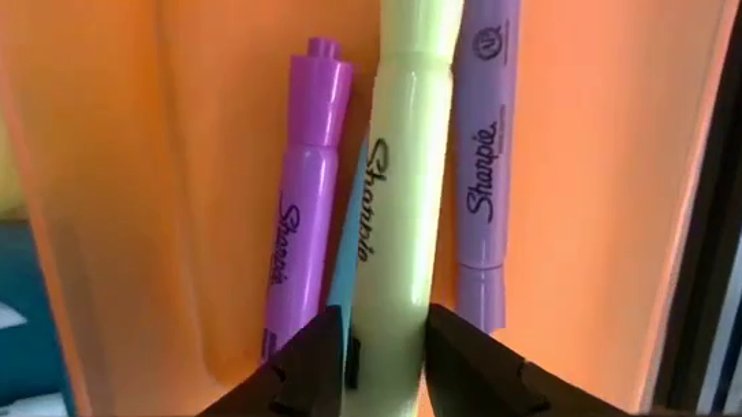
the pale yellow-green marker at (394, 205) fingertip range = 3.1 cm
